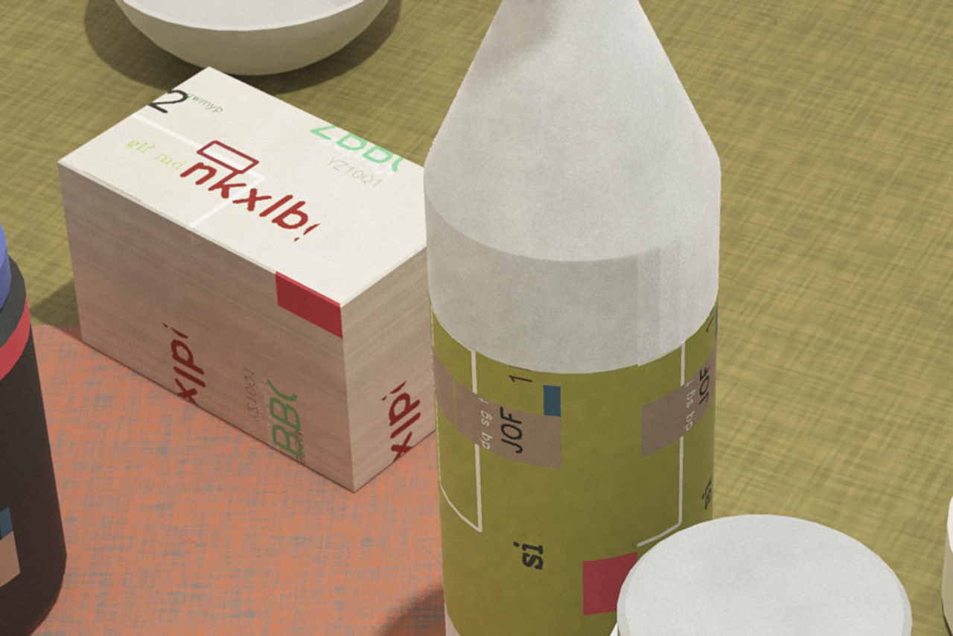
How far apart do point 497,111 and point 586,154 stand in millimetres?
25

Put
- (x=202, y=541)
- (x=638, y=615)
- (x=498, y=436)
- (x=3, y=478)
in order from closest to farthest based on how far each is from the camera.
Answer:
1. (x=638, y=615)
2. (x=498, y=436)
3. (x=3, y=478)
4. (x=202, y=541)

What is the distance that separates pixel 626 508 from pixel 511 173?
10.6cm

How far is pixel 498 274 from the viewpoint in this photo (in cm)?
73.8

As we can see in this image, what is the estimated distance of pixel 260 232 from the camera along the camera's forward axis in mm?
927

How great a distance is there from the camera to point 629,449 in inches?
30.29

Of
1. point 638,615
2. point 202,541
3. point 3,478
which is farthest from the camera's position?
point 202,541

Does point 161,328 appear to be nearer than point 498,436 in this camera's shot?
No

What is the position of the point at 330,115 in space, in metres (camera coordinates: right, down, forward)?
(-0.055, -0.076, 1.113)

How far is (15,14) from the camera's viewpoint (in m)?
1.176

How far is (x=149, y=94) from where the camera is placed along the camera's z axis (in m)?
1.128

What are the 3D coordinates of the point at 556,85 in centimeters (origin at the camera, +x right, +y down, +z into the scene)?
(1.9, -5.6, 71.8)

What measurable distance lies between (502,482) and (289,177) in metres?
0.202

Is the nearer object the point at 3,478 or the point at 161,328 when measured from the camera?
the point at 3,478

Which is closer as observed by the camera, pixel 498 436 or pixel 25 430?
pixel 498 436

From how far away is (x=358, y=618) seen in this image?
0.899 metres

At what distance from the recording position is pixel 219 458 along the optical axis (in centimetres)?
95.9

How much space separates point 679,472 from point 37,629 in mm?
225

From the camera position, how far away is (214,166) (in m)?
0.956

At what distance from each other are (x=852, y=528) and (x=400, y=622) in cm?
14.5

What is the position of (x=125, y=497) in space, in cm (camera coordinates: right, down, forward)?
(-11.2, 5.7, 94.6)

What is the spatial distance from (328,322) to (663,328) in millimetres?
180

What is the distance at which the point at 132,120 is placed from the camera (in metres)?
0.978
